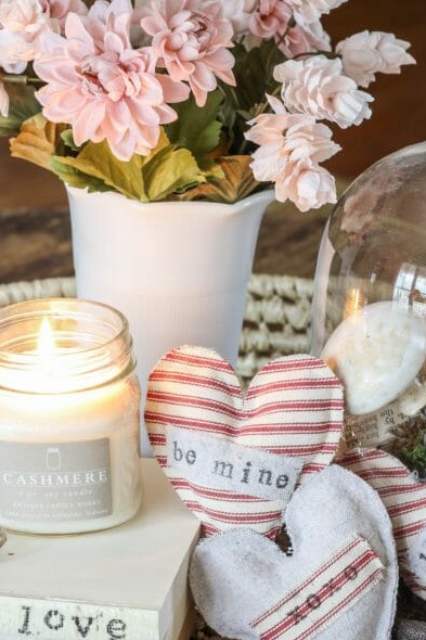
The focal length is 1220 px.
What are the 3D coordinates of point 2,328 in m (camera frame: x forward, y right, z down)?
(0.75, -0.13, 0.00)

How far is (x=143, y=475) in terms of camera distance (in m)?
0.78

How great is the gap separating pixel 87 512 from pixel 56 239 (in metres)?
0.58

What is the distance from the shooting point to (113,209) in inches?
31.4

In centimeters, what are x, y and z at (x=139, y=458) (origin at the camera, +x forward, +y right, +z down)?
(73, -4, 8)

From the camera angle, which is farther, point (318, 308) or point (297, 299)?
point (297, 299)

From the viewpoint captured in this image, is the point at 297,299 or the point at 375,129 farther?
the point at 375,129

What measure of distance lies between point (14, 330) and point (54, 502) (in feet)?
0.39

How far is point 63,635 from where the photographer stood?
0.66 meters

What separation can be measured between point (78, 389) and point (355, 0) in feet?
10.2

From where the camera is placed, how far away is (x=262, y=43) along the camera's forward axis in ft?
2.76

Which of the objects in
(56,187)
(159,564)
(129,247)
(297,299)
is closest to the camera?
(159,564)

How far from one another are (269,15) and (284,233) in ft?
1.51

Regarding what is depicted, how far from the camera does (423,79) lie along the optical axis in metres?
3.12

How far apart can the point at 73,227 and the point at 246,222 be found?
13 cm

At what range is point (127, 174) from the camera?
30.7 inches

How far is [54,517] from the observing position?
70cm

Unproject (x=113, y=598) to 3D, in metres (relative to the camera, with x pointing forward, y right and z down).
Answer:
(0.65, -0.05, 0.15)

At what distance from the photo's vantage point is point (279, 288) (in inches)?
43.2

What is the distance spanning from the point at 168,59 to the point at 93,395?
0.65ft

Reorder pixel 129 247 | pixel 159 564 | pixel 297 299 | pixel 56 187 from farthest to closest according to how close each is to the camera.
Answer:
pixel 56 187, pixel 297 299, pixel 129 247, pixel 159 564

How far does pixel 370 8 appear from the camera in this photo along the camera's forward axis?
3.52m

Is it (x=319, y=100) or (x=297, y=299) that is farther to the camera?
(x=297, y=299)
